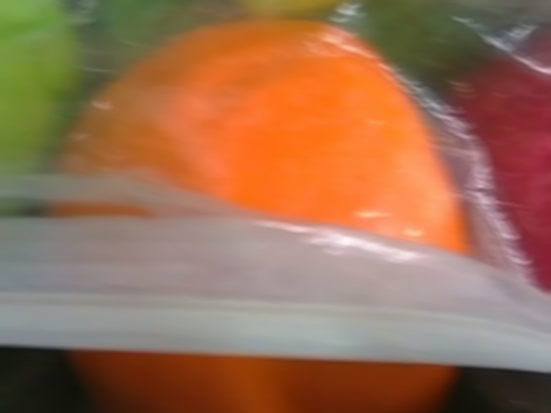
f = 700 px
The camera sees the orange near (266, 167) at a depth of 9.0 cm.
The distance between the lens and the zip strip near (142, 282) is 8.7 cm.
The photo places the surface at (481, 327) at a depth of 9.2 cm.
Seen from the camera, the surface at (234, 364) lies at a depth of 8.8 cm.
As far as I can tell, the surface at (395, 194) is 9.3 cm from the camera.
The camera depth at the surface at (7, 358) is 9.1 cm.
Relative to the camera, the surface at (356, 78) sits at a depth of 9.6 cm.
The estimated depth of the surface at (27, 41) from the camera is 10.5 cm.
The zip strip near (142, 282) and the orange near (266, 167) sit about 2.1 cm from each other.
